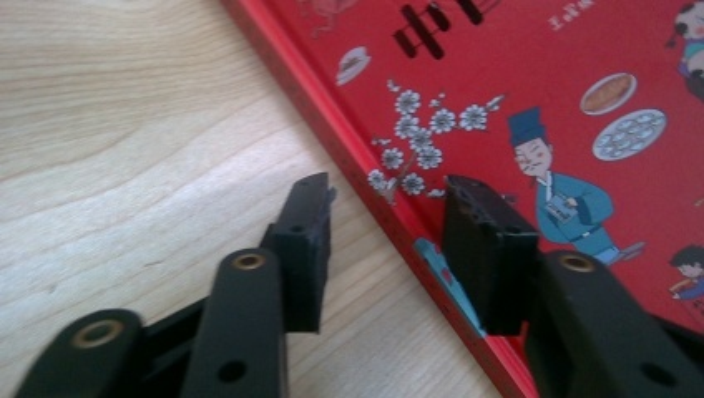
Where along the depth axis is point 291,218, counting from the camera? It's 75 millimeters away.
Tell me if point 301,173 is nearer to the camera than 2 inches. no
